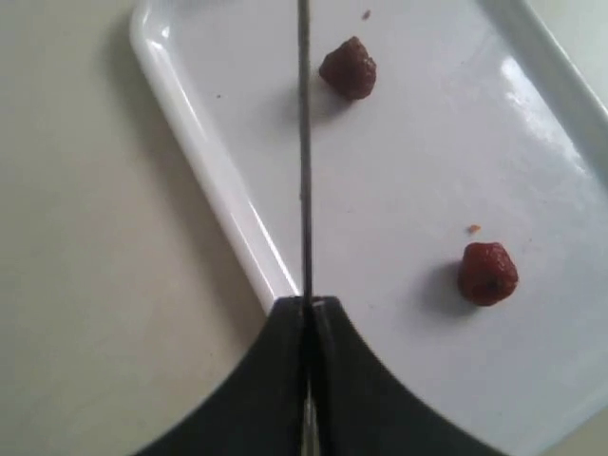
From the lens, the point at (561,435) is about 19.5 cm away.
Relative to the camera, the skewer located at (306,143) sits at a depth of 21.7 cm.
The z-distance from the camera to the point at (278,205) is 21.0 cm.
Measured from the camera, the tray located at (408,171) is 22.1 cm away.
From the lens, the point at (521,363) is about 20.3 cm away.
The point at (126,253) appears at a camera distance of 20.0 cm.
